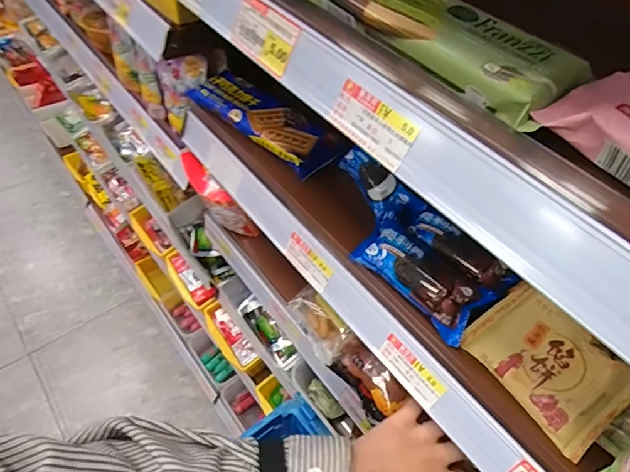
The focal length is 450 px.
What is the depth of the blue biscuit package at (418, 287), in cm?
39.7
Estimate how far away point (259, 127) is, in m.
0.521
